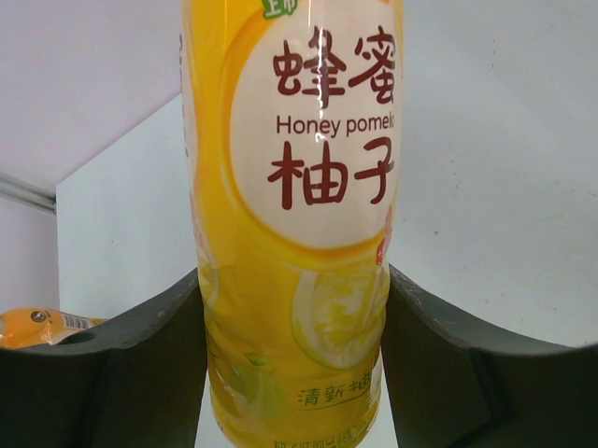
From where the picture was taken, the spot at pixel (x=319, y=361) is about 10.0 centimeters away.
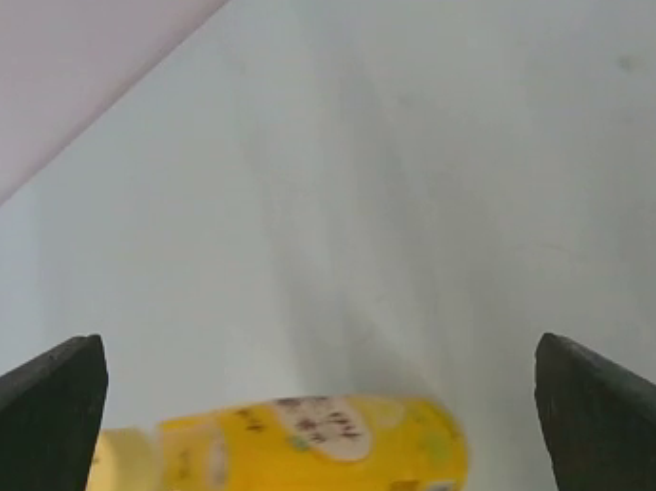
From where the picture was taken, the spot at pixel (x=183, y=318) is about 56.8 centimeters away.
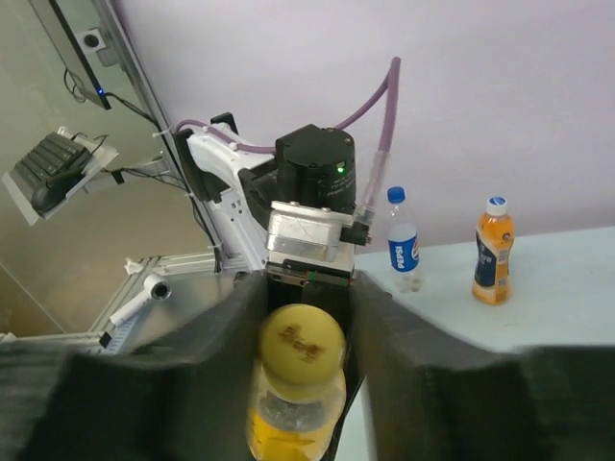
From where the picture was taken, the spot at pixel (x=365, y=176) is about 86.4 centimeters away.
